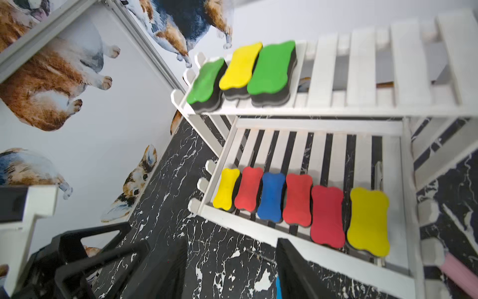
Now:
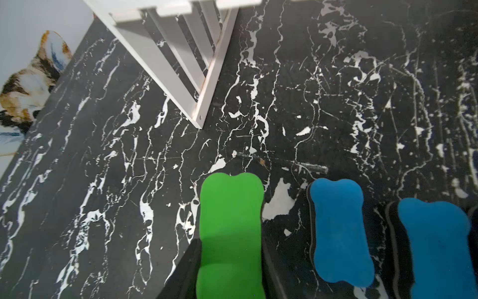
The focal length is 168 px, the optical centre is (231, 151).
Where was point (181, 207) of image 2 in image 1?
[216, 275]
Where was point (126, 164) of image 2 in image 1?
[189, 242]
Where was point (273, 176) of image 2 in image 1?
[262, 266]
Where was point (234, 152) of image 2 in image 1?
[245, 248]
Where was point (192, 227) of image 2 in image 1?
[221, 288]
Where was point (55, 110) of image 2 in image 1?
[150, 197]
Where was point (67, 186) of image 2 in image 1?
[157, 249]
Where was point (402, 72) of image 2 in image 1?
hidden
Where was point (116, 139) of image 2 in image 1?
[184, 225]
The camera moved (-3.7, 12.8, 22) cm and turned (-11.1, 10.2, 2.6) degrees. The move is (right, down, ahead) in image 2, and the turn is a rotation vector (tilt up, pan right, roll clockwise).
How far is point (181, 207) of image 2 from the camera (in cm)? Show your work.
Match in image 1: (216, 275)
Lens distortion: small, but non-square pixels can throw off triangulation
Estimated depth ≈ 19.2 cm
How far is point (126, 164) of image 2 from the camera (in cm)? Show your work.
Match in image 1: (189, 242)
Lens distortion: small, but non-square pixels can throw off triangulation
Estimated depth ≈ 23.3 cm
